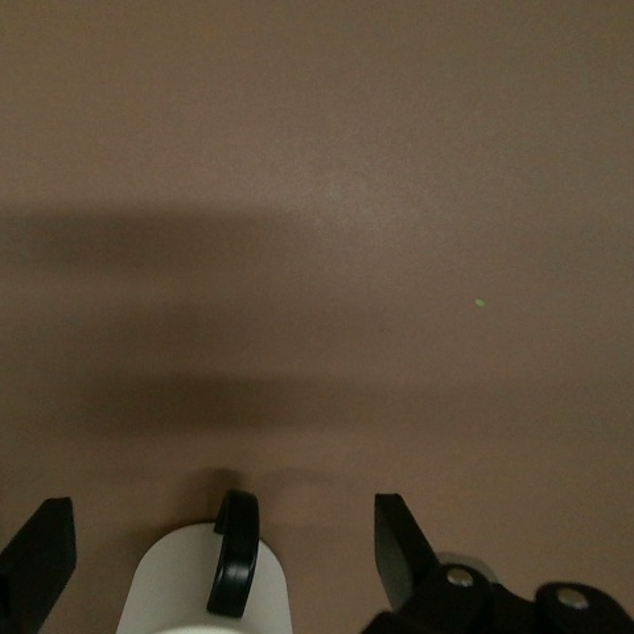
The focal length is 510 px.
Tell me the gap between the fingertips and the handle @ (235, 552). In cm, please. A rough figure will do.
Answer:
6 cm
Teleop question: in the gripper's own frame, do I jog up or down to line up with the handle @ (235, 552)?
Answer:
down
